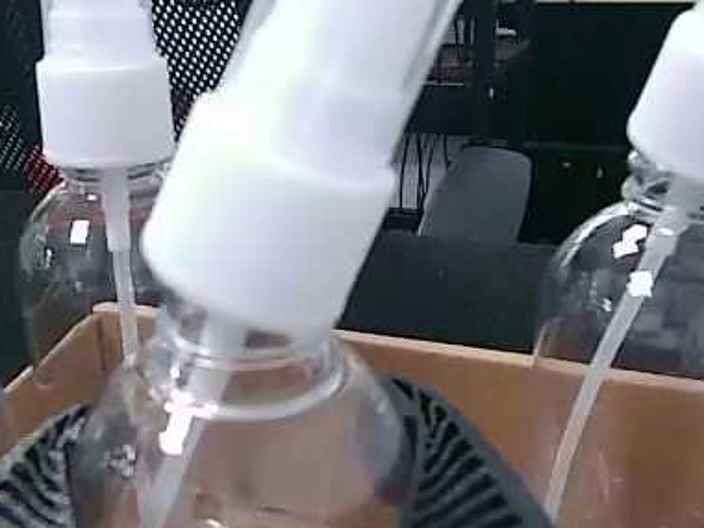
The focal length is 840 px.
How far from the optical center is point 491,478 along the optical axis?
4.23 inches

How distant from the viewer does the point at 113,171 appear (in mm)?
150

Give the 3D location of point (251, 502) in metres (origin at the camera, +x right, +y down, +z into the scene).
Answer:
(-0.012, 0.029, 0.102)

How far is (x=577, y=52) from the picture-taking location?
187.6cm

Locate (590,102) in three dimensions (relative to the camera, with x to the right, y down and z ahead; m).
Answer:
(0.525, -0.357, 1.911)

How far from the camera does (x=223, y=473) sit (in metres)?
0.10

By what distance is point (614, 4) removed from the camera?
1.80 meters

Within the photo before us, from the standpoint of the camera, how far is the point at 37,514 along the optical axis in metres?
0.10

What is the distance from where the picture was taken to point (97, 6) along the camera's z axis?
137 millimetres

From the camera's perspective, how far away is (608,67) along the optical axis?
1.86 metres

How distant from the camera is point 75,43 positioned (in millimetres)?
138
